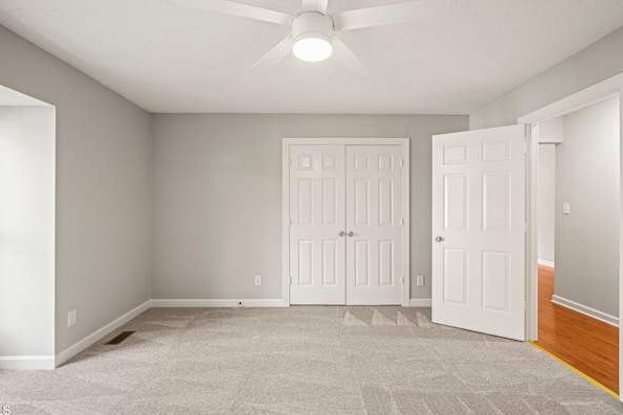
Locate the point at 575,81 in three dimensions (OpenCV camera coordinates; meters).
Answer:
(2.02, -0.97, 2.65)

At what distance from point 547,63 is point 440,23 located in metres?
1.25

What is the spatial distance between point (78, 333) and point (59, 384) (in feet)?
1.88

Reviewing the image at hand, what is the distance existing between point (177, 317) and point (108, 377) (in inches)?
53.5

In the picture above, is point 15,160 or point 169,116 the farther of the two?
point 169,116

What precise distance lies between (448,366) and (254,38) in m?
2.85

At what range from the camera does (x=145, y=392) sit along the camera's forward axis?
7.68 ft

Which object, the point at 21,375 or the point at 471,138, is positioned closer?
the point at 21,375

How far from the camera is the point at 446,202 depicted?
12.1 feet

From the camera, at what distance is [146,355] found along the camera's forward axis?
2902 mm

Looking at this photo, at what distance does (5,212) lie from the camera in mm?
2662

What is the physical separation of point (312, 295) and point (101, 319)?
7.44 ft

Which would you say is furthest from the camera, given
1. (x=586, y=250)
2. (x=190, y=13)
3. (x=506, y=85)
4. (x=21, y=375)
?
(x=586, y=250)

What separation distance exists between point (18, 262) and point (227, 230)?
207 centimetres

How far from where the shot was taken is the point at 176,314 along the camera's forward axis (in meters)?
4.02

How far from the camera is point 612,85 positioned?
7.58ft

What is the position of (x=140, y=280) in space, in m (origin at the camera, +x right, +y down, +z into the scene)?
(-2.02, 0.87, 4.09)

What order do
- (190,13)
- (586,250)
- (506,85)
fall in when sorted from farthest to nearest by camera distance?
(586,250), (506,85), (190,13)

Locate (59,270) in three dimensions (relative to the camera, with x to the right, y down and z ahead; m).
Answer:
(-2.01, 0.50, 2.74)

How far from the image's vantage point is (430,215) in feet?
14.3

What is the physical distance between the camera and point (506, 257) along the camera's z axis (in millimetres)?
3315

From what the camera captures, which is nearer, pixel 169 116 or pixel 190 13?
pixel 190 13

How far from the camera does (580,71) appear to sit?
2589mm
